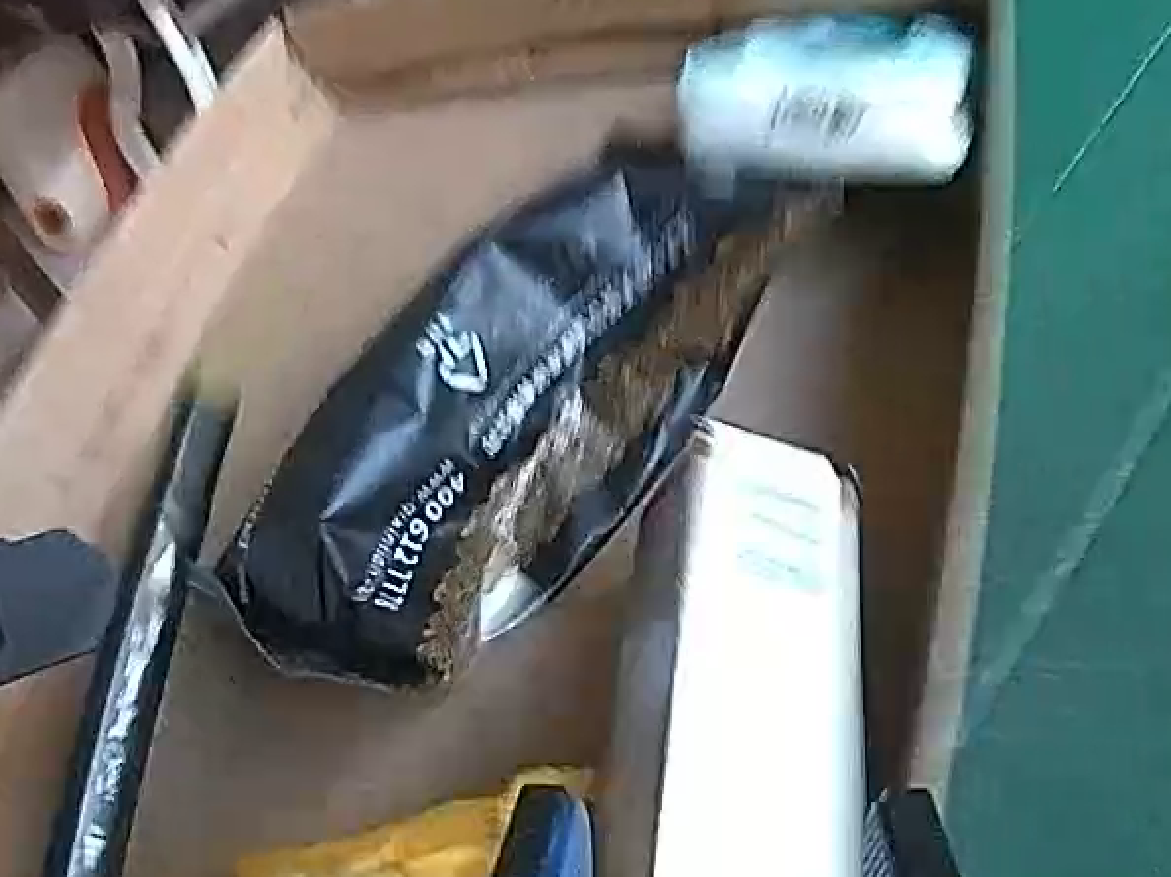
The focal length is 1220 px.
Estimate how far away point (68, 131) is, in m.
2.05
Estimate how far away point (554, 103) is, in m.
0.31
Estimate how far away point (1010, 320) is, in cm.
24.1
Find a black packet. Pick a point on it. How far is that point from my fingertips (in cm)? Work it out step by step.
Where the fingertips would meet: pixel (731, 842), depth ≈ 12.9 cm
Black packet: pixel (535, 393), depth ≈ 20.0 cm
Forward = object depth - fingertip depth = 20.0 - 12.9 = 7.1 cm
Right of the fingertips ≈ -3.2 cm
Down from the fingertips ≈ -5.5 cm
Straight-line distance = √(forward² + right² + down²) = √(7.1² + (-3.2)² + (-5.5)²) = 9.5 cm
